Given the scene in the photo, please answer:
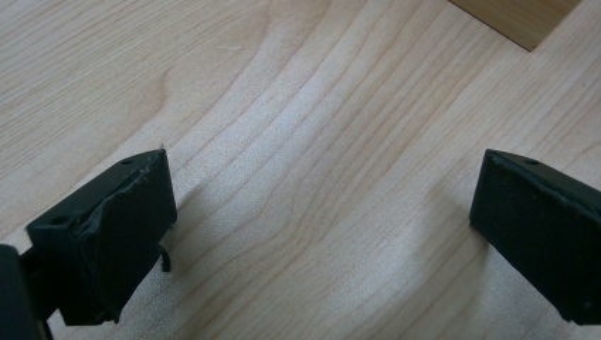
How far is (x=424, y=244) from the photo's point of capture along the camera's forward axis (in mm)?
92

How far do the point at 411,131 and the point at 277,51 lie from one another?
60 mm

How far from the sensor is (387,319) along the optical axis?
84 millimetres

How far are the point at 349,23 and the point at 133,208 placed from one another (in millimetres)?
107

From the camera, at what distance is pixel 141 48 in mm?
121

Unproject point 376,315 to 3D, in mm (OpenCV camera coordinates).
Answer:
(21, 40, 84)

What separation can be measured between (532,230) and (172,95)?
0.116 meters

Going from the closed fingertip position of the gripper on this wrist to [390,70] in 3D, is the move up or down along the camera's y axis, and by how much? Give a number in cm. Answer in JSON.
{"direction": "up", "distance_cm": 4.0}

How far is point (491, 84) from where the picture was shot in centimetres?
11.5

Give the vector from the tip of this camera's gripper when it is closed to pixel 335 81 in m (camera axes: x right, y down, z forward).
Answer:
(0.003, -0.035, 0.003)

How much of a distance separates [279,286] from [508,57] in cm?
12.1

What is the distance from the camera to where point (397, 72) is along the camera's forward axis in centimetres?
11.7

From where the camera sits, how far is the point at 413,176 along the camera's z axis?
0.100m

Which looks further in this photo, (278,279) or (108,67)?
(108,67)

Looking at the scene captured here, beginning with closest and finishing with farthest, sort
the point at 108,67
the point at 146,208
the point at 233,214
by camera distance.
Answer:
1. the point at 146,208
2. the point at 233,214
3. the point at 108,67

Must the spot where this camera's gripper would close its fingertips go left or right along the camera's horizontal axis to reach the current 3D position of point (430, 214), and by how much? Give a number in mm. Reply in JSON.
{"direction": "right", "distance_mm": 31}

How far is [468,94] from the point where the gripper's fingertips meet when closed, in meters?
0.060

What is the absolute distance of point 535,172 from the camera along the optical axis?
69 mm

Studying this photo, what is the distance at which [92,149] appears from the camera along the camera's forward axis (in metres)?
0.104

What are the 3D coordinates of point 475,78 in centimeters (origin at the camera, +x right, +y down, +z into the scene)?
(6.6, -3.5, 11.6)

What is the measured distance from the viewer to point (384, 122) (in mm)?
108

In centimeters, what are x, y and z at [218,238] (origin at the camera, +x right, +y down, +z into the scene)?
(-2.4, 2.1, 9.2)

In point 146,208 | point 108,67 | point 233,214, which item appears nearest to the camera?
point 146,208

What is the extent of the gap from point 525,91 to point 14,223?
0.179 meters

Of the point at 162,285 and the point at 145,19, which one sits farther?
the point at 145,19

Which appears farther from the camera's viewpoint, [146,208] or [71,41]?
[71,41]

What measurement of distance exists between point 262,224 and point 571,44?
0.141 metres
